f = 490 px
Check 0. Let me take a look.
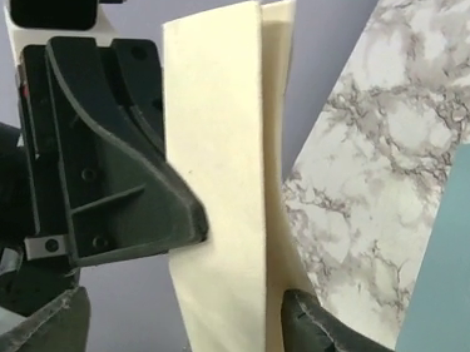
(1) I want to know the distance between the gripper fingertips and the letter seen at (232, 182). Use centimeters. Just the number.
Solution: 3.8
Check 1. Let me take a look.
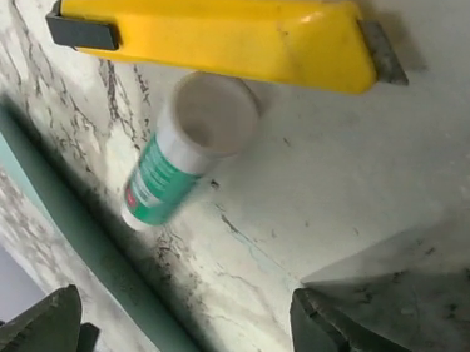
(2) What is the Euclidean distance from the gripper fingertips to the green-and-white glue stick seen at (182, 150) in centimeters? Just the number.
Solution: 5.5
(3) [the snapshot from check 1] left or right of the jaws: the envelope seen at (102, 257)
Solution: left
